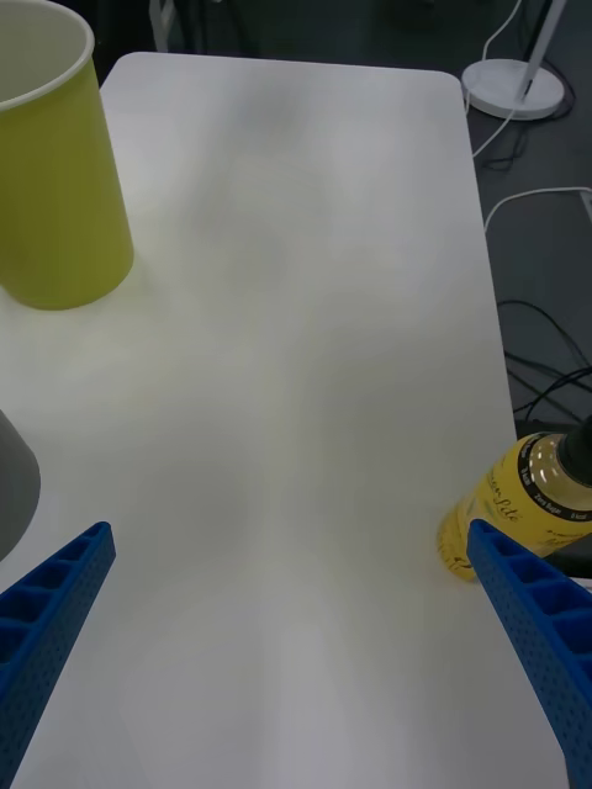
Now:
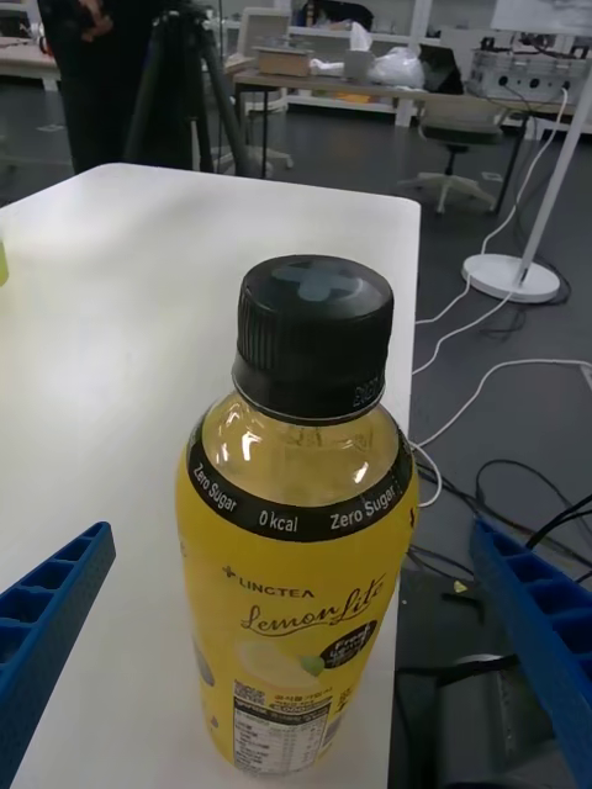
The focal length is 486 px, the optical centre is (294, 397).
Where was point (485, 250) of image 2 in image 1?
[486, 56]
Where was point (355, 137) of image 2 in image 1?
out of view
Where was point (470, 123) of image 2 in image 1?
out of view
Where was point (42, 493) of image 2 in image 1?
[278, 440]
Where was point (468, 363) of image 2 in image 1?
hidden
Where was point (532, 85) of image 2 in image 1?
out of view
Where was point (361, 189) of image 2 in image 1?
out of view
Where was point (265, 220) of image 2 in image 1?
[320, 127]
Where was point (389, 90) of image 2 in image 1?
out of view
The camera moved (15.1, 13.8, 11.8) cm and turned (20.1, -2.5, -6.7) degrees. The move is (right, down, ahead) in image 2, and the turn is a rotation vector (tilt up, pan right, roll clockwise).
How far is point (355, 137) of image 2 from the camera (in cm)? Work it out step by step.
Match in image 1: out of view, so can't triangulate
Depth ≈ 480.7 cm
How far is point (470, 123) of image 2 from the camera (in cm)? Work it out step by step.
Match in image 1: out of view, so can't triangulate
Depth ≈ 271.9 cm
